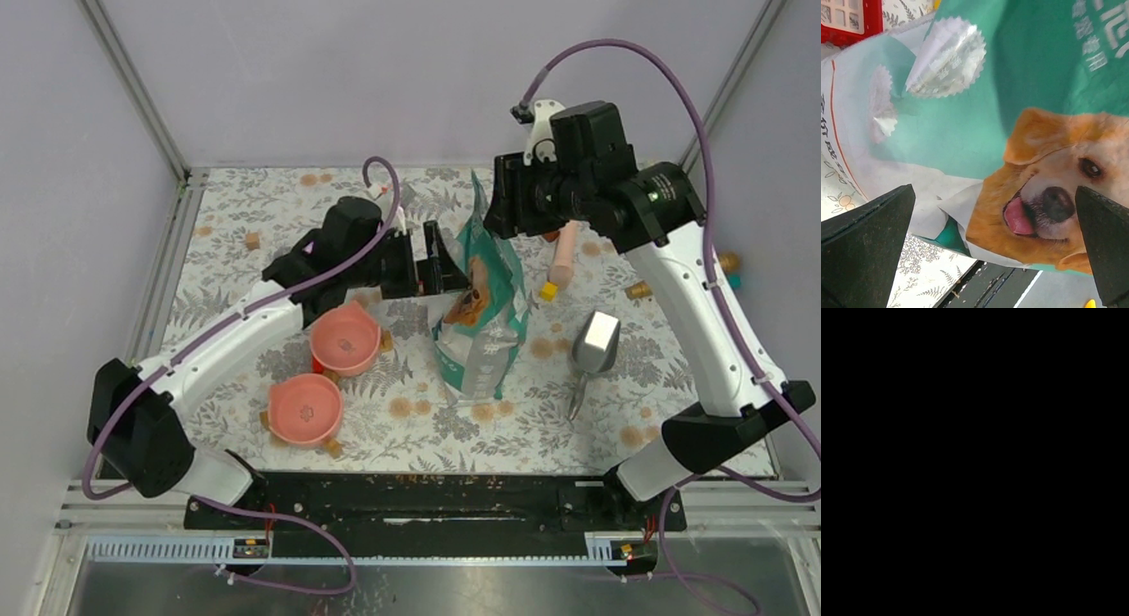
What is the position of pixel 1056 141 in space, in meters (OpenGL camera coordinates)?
(0.042, 0.007, -0.138)

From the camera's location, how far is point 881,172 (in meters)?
0.17

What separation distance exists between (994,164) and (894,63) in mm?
77

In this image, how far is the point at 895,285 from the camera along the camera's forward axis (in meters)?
0.36

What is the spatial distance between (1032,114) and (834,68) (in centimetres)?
14.8

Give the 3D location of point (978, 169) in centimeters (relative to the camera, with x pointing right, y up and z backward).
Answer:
(0.3, -0.9, -16.6)

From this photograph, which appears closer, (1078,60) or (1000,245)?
(1078,60)

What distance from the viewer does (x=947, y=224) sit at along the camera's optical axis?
0.19 m

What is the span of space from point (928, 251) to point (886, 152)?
0.27 metres

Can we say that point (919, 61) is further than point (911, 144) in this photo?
No

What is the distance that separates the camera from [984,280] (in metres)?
0.45

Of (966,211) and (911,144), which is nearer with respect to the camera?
(911,144)

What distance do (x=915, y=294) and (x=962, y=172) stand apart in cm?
28.2

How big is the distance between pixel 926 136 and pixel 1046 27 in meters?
0.08

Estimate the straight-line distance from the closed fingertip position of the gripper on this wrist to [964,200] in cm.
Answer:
3.6

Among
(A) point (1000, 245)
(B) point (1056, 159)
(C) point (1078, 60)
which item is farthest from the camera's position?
(A) point (1000, 245)

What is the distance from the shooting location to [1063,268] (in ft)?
0.55

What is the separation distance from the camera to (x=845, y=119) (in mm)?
184

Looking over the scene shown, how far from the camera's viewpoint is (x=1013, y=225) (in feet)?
0.56

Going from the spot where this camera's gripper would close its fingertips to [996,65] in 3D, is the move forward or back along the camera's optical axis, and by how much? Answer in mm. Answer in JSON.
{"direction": "back", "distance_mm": 18}

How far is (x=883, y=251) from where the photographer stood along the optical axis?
0.374ft

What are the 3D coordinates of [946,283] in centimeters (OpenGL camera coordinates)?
(-4.1, -19.0, -40.4)

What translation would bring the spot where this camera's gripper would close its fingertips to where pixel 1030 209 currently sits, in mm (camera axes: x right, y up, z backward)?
(23, -13, -13)

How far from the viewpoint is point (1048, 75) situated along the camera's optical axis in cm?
12.1

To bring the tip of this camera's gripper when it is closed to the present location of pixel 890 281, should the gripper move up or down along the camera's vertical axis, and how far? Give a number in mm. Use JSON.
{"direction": "down", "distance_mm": 35}

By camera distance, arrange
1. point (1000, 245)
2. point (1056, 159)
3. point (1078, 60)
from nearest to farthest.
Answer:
point (1078, 60) < point (1056, 159) < point (1000, 245)

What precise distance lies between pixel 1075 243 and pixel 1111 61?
4.16 inches
